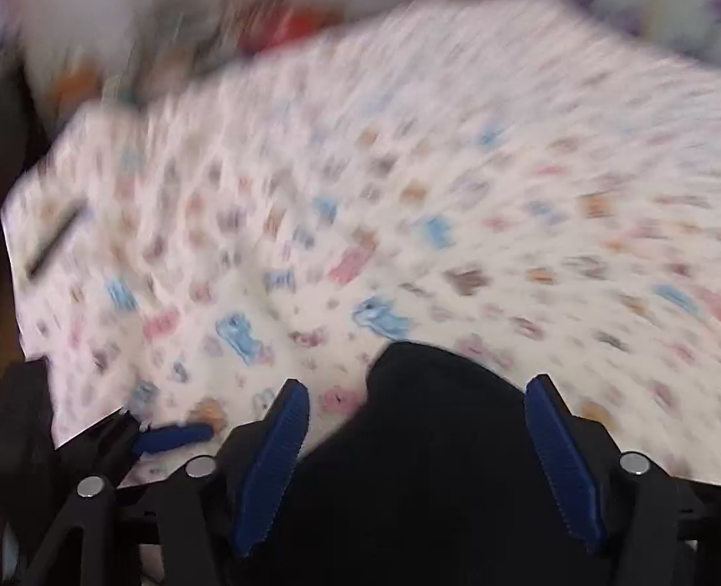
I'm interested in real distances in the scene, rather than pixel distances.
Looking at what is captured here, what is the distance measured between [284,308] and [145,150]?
388mm

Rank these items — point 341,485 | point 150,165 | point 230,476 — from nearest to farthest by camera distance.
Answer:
point 230,476
point 341,485
point 150,165

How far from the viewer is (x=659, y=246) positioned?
1.092ft

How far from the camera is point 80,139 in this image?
1.601 feet

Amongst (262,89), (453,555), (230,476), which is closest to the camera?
(230,476)

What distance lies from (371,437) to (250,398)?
10.3cm

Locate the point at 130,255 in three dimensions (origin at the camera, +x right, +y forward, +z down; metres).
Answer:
(-0.263, 0.410, -0.040)

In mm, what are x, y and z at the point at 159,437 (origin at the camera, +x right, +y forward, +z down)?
(-140, 244, 97)

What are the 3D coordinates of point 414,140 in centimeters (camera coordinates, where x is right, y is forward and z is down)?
(6.4, 48.6, -19.1)

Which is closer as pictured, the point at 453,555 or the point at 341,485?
the point at 453,555

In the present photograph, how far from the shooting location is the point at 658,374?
10.19 inches

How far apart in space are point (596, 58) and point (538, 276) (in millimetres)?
648

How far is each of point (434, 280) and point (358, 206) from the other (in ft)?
0.414

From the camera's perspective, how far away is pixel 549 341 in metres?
0.298

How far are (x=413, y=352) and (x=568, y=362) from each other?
123mm

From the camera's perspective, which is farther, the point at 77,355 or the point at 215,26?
the point at 215,26

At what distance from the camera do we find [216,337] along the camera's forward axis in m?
0.326

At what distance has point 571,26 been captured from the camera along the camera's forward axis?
0.731 meters

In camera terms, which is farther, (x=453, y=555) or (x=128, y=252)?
(x=128, y=252)

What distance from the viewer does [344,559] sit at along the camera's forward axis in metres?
0.219

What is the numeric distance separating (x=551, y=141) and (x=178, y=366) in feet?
1.601

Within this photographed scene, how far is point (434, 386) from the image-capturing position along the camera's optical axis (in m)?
0.258

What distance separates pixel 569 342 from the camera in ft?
0.967
